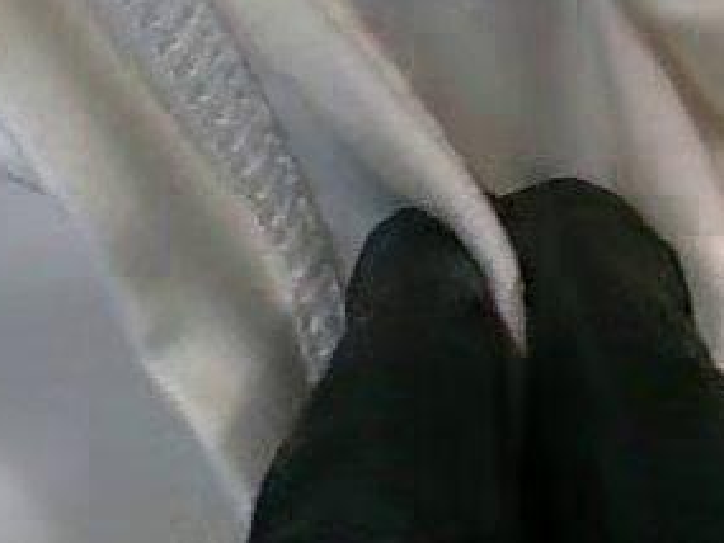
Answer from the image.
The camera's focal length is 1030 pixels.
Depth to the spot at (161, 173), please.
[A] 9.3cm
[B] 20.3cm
[A] 9.3cm

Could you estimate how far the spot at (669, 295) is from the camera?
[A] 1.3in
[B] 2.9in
[B] 2.9in

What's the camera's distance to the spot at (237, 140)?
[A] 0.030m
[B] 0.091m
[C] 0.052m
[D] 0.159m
[B] 0.091m

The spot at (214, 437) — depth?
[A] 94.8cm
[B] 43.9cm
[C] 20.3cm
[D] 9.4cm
[D] 9.4cm

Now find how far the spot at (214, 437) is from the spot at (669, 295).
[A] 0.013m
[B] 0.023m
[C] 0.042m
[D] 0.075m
[C] 0.042m

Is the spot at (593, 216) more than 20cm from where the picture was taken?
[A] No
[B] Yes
[A] No

